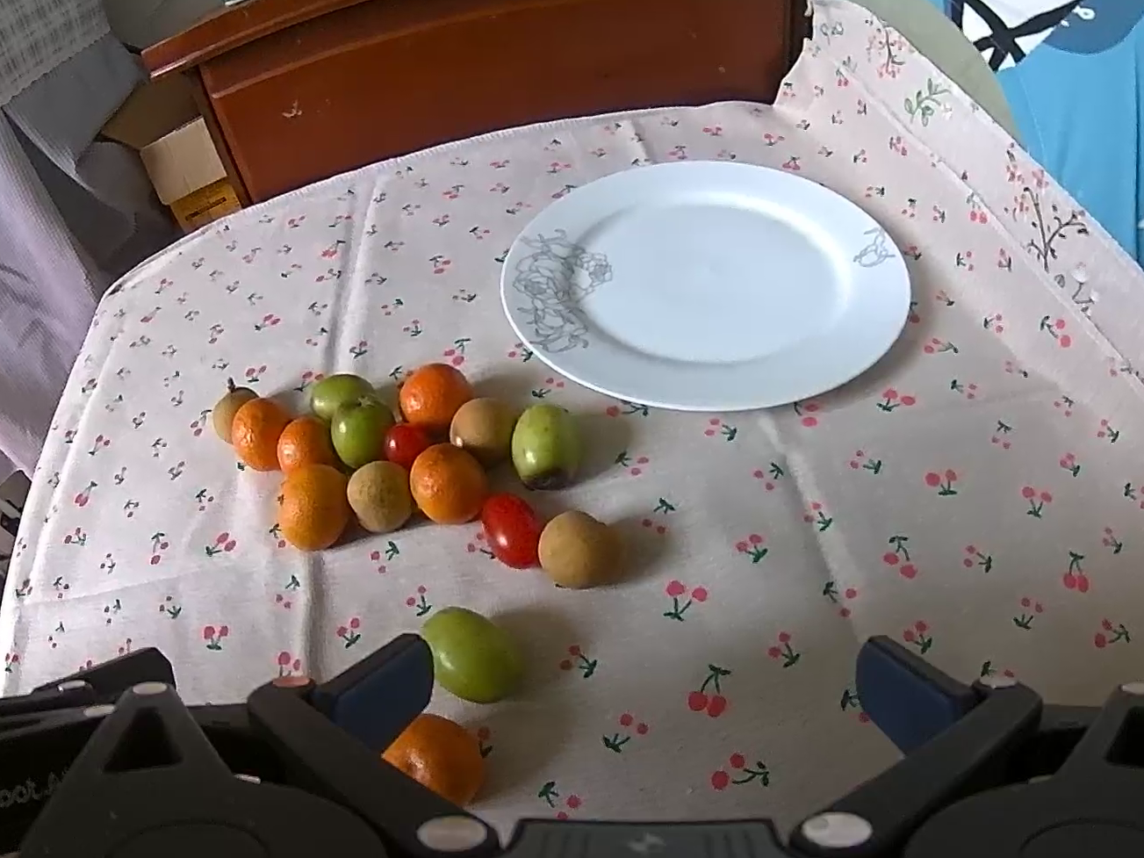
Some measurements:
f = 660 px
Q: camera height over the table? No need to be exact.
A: 211mm
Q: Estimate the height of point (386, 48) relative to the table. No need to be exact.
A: 98mm
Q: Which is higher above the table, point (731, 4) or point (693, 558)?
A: Point (731, 4)
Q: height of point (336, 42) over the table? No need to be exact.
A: 114mm
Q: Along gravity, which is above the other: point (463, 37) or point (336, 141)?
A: Point (463, 37)
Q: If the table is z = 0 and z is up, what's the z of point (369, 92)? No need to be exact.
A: 67mm
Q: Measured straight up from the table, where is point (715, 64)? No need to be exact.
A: 38mm
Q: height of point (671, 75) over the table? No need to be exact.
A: 32mm
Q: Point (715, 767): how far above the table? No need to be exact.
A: 0mm
